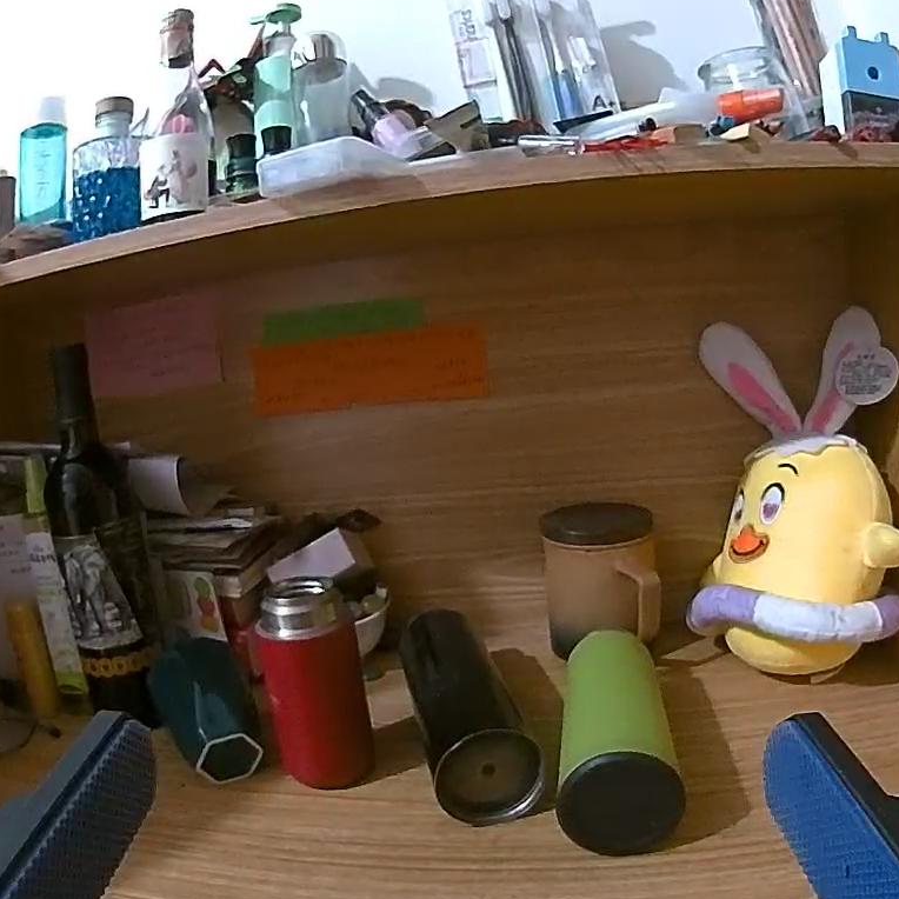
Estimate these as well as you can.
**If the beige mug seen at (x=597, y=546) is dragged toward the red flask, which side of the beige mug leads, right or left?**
left

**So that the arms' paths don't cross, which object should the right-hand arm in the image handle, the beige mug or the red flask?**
the beige mug

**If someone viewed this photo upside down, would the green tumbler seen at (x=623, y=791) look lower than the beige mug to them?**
no

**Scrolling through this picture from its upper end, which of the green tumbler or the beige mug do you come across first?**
the beige mug

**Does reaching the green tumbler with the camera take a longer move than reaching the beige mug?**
no

